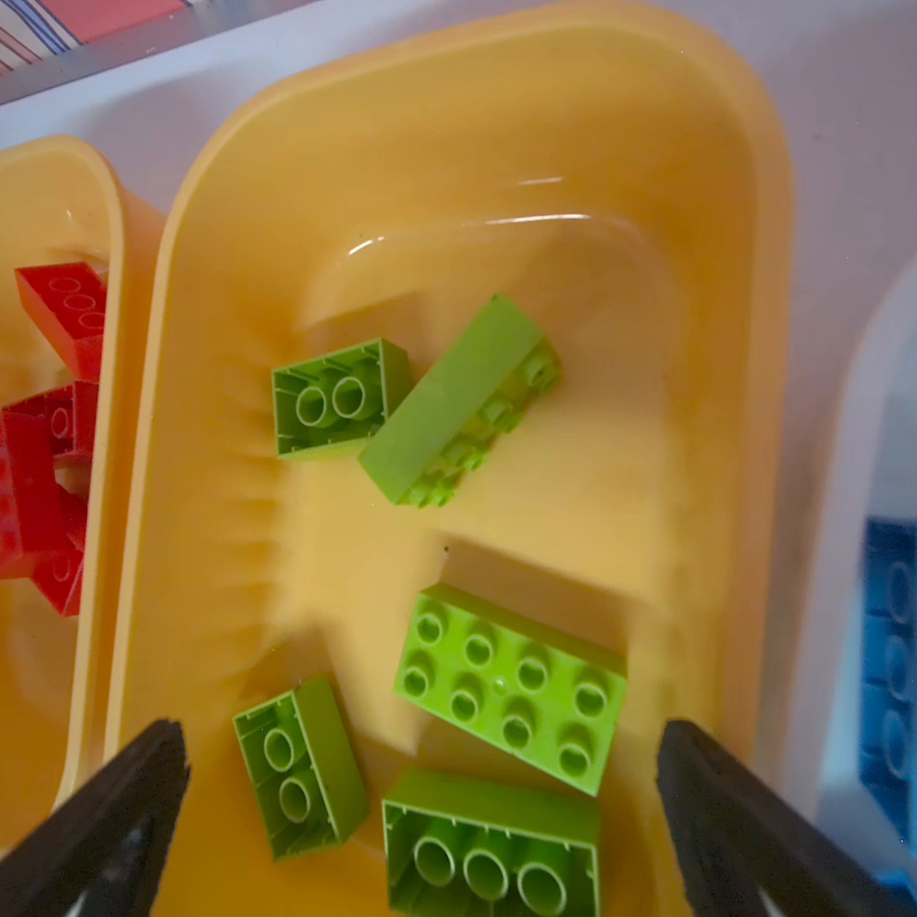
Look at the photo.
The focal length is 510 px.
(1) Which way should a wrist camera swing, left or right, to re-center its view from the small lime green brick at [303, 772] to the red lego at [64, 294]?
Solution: left
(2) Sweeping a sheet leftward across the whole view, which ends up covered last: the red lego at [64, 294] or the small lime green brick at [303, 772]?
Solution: the red lego
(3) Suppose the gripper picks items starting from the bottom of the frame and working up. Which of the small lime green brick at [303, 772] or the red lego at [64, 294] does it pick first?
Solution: the small lime green brick
